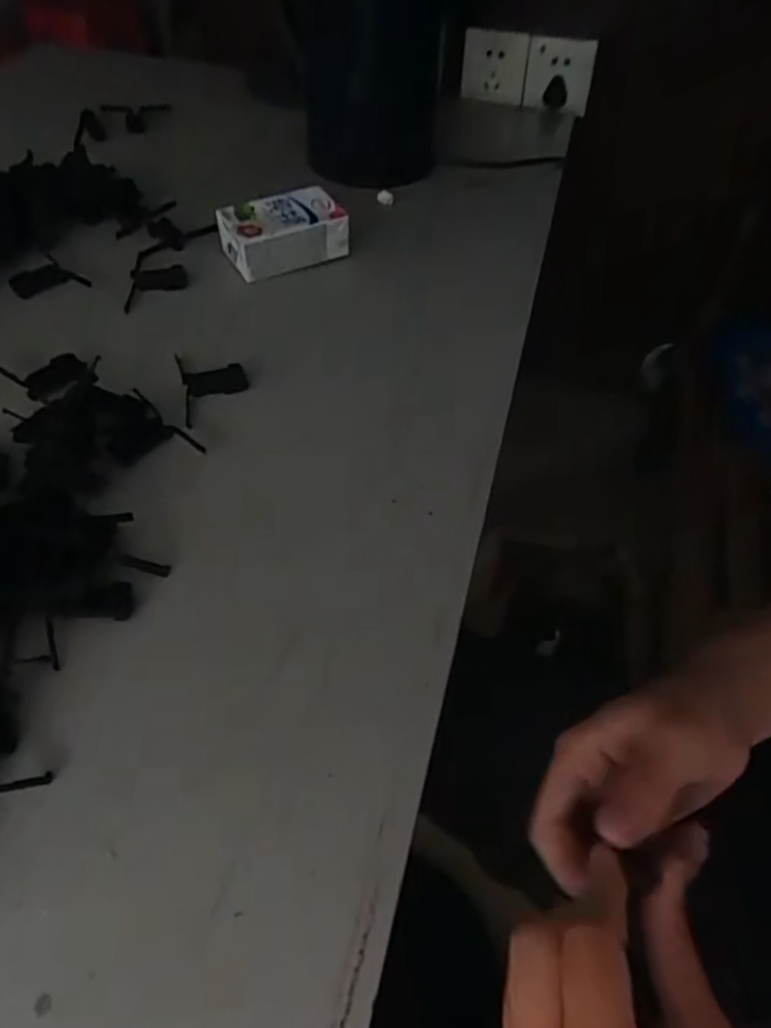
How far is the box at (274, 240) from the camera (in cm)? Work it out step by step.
Edge pixels: (222, 249), (349, 218)
Physical span ≈ 12.1 cm
Apparent span = sqrt((349 - 222)^2 + (249 - 218)^2) = 131 px
Focal length ≈ 710 px
Distance = focal length * physical span / apparent span = 710 * 12.1 / 131 = 65.6 cm
